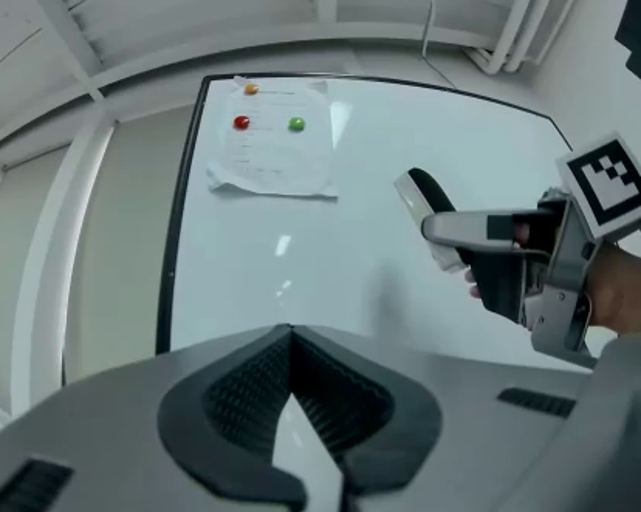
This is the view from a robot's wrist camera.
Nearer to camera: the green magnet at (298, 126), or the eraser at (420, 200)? The eraser
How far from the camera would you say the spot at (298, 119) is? 376 mm
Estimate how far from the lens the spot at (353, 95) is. 436 mm
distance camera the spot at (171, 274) 274 mm
